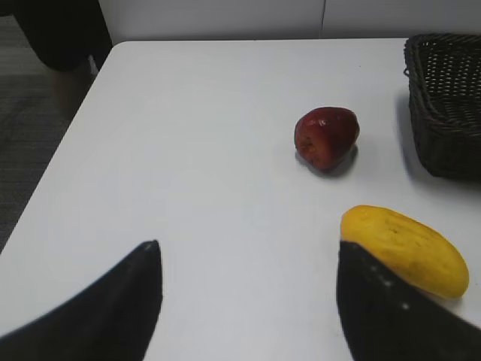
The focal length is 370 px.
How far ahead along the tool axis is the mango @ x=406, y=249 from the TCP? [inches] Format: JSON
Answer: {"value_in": 7.5}
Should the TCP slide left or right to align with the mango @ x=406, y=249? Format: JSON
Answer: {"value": "right"}
